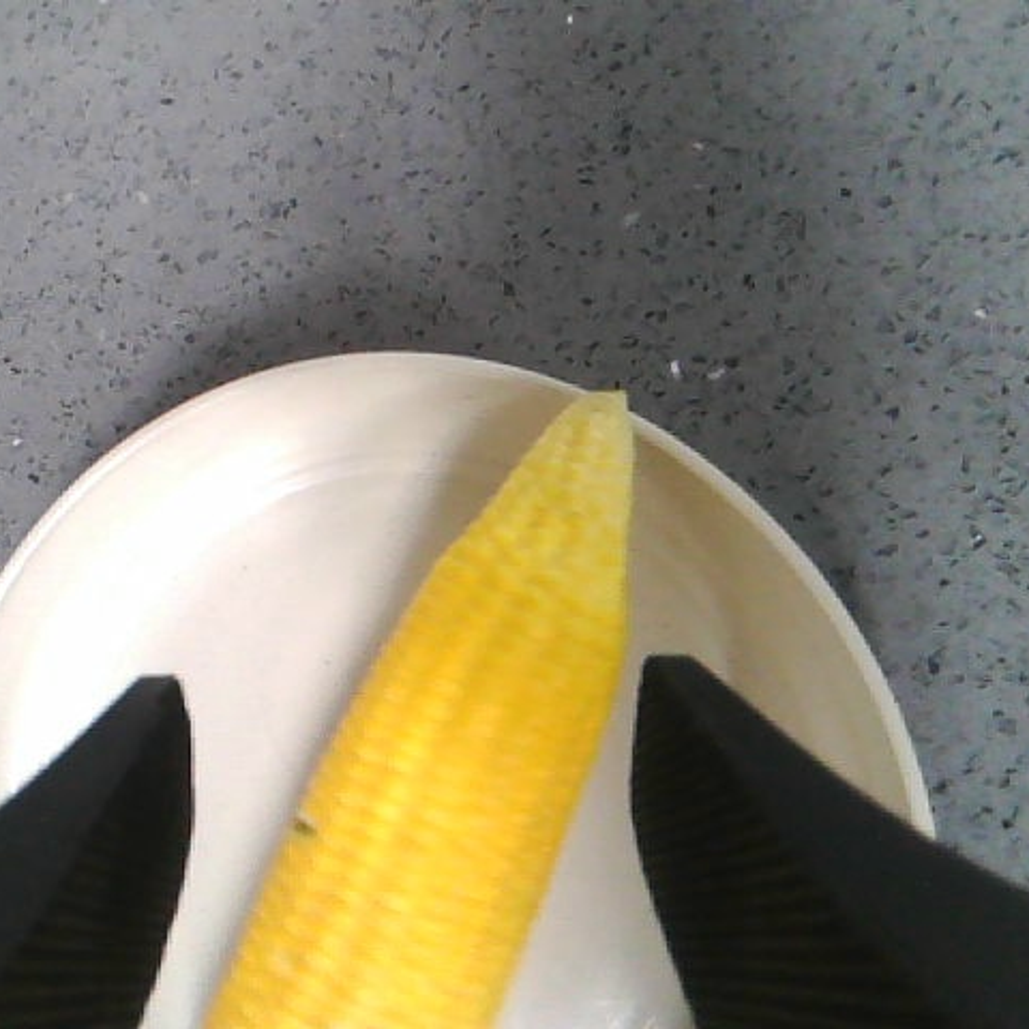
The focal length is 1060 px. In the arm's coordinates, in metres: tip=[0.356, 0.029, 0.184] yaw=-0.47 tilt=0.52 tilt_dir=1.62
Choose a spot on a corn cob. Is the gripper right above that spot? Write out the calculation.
Corn cob: at (404, 888)
Where the gripper would land: (482, 680)
Offset right in the picture ≈ -0.009 m
Offset up in the picture ≈ -0.028 m
Picture right, in the arm's axes = (cos(yaw), sin(yaw)) = (cos(-0.47), sin(-0.47)) = (0.892, -0.453)
Picture up, in the arm's axes = (-sin(yaw), cos(yaw)) = (0.453, 0.892)
Move = offset right · picture right + offset up · picture up = -0.009 · (0.892, -0.453) + (-0.028) · (0.453, 0.892) = (-0.021, -0.021) m
Goal = tip + move = (0.356, 0.029) + (-0.021, -0.021) = (0.335, 0.008) m
Distance to move = √((-0.021)² + (-0.021)²) = 0.030 m
Lined up (within 0.02 m)? 0.030 ≥ 0.02, so no
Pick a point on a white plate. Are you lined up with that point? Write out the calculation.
White plate: at (247, 545)
Where the gripper would land: (482, 680)
Offset right in the picture ≈ -0.062 m
Offset up in the picture ≈ 0.019 m
Picture right, in the arm's axes = (cos(yaw), sin(yaw)) = (cos(-0.47), sin(-0.47)) = (0.892, -0.453)
Picture up, in the arm's axes = (-sin(yaw), cos(yaw)) = (0.453, 0.892)
Move = offset right · picture right + offset up · picture up = -0.062 · (0.892, -0.453) + 0.019 · (0.453, 0.892) = (-0.047, 0.045) m
Goal = tip + move = (0.356, 0.029) + (-0.047, 0.045) = (0.309, 0.074) m
Distance to move = √((-0.047)² + 0.045²) = 0.065 m
Lined up (within 0.02 m)? 0.065 ≥ 0.02, so no
